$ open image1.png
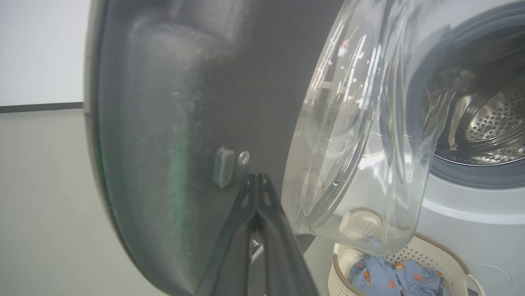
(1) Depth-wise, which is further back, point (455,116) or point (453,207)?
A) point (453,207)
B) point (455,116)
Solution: B
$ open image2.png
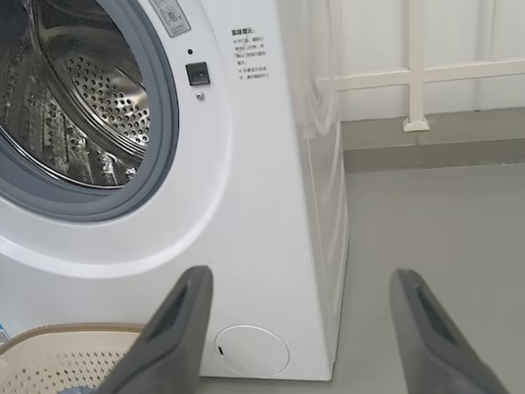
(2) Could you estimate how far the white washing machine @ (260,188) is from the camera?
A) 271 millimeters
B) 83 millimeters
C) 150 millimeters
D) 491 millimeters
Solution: D
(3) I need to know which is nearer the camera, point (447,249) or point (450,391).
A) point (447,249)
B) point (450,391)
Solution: B
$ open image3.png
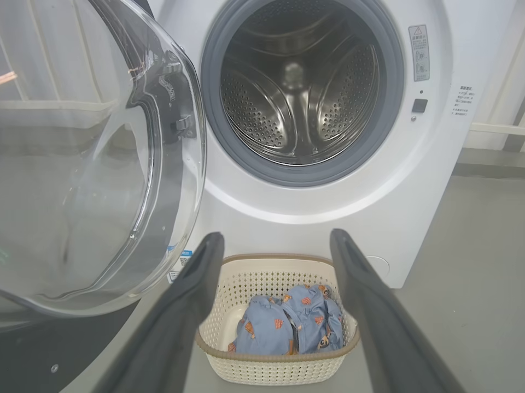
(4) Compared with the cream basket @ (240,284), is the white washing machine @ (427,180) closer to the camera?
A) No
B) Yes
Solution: B
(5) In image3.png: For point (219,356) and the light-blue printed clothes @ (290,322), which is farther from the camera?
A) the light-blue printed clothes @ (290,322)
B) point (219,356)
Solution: A
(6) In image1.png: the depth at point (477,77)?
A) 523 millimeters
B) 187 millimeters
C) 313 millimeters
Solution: A
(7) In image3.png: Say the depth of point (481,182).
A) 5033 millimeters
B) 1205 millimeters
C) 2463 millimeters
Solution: B
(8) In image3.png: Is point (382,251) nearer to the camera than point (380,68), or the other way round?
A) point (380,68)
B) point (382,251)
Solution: A
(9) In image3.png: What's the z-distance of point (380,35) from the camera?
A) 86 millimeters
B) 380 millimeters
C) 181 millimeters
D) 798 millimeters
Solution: B
